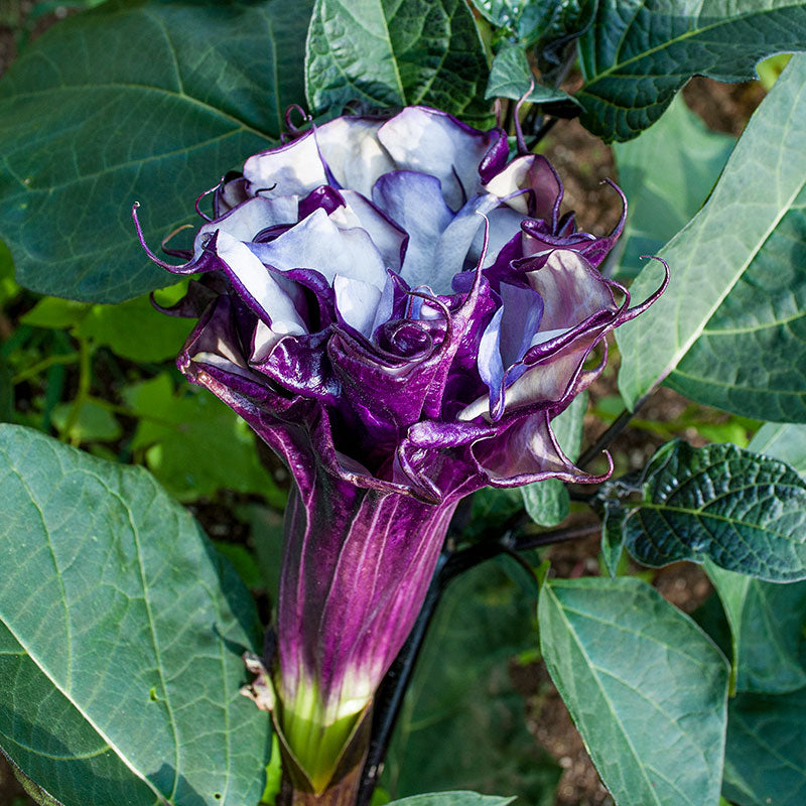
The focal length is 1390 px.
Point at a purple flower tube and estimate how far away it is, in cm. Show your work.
Position in the image: (387, 369)
Endpoints: (316, 792), (432, 112)
Apparent size = sqrt((432 - 316)^2 + (792 - 112)^2) = 690 px
Actual size: about 13.5 cm
Depth = focal length * actual size / apparent size = 1390 * 13.5 / 690 = 27.2 cm
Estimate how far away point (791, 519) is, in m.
0.314
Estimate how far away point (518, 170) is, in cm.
28.2
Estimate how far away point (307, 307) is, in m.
0.267
